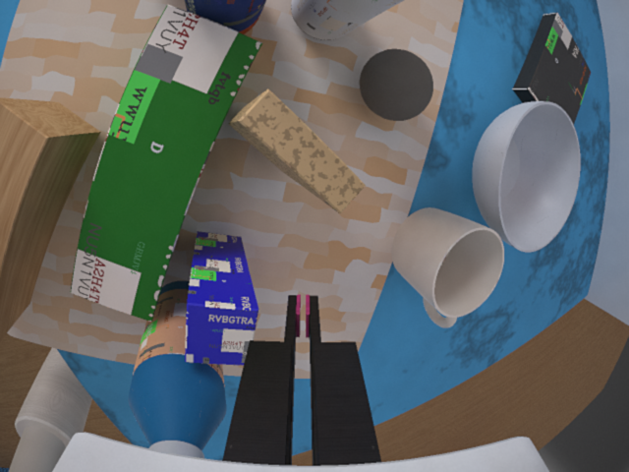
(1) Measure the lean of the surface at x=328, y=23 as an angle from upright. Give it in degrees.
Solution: 0°.
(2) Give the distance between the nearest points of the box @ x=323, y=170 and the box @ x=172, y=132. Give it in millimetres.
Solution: 4 mm.
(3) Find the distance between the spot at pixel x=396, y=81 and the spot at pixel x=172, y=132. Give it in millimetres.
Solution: 146 mm.
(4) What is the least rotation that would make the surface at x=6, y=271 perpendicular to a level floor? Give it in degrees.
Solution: 0°.
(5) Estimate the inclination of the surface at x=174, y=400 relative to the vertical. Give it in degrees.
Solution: 29°.
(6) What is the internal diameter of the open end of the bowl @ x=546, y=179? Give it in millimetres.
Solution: 144 mm.
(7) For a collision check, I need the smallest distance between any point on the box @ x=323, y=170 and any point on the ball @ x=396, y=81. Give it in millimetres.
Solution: 64 mm.
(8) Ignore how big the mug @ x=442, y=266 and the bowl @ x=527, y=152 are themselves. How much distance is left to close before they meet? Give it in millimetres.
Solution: 10 mm.
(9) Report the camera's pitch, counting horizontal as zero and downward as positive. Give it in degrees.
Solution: 64°.
